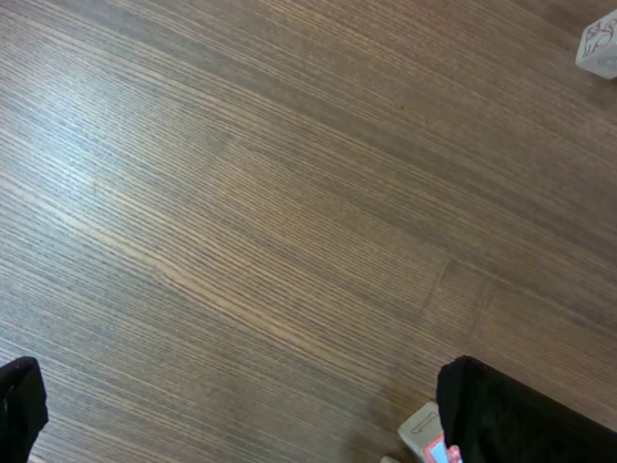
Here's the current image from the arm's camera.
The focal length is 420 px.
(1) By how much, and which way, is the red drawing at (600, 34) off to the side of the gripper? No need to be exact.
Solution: Right: 9 in
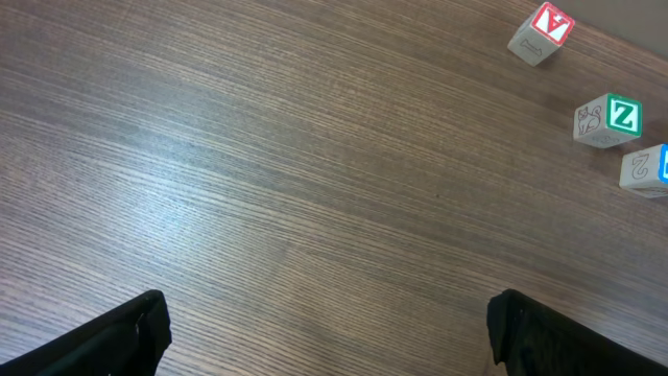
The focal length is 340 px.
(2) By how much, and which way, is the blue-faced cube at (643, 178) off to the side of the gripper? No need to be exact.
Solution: Right: 9 in
